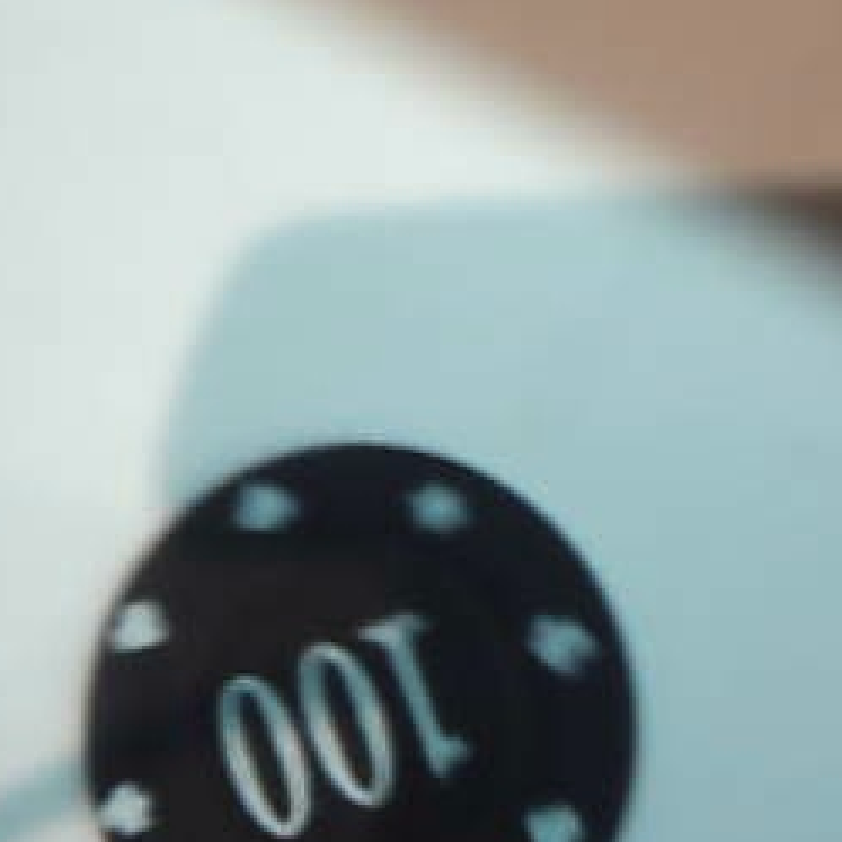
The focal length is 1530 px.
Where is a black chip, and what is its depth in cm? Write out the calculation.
Pixel: (366, 688)
Opposite edges: (89, 732), (630, 732)
Span in pixels = 630 − 89 = 541 px
Physical span ≈ 3.8 cm
Depth = focal length × physical span ÷ span in pixels = 1530 × 3.8 ÷ 541 = 10.7 cm
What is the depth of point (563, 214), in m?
0.107
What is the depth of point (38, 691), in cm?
11.2
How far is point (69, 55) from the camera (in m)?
0.118
